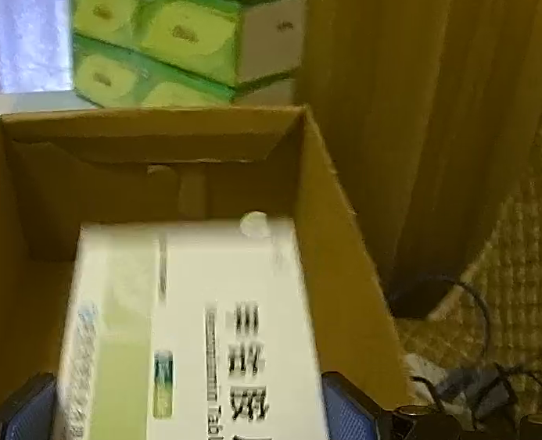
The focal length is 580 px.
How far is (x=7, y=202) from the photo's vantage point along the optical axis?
37.1cm

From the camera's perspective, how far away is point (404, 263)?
0.94 m

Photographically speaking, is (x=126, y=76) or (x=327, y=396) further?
(x=126, y=76)

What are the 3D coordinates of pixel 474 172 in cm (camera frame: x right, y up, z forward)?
(31.1, 7.3, 85.6)

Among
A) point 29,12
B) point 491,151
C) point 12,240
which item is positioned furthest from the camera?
point 29,12

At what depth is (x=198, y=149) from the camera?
0.39m

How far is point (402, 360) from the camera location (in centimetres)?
20.6

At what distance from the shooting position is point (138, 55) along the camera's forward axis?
22.19 inches

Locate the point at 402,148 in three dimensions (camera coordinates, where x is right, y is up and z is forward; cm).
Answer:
(18.6, 10.1, 80.9)

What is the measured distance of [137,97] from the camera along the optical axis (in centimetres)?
58.9

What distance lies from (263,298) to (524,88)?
770mm

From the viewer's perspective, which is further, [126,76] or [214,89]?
[126,76]

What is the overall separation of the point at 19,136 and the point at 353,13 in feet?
1.51

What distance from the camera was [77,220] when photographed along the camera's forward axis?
1.342ft

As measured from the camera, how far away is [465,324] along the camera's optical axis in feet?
2.73

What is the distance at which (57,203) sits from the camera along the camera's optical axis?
1.308 feet

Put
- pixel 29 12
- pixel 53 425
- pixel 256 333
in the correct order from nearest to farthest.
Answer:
pixel 53 425 → pixel 256 333 → pixel 29 12

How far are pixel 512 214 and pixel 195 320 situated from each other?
731mm

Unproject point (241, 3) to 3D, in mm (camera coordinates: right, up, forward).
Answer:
(-21, 177, 457)

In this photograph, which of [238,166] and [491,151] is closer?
[238,166]

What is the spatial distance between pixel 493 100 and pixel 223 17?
0.48 m

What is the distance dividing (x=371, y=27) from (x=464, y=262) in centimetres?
45.0

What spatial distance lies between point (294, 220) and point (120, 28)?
291mm
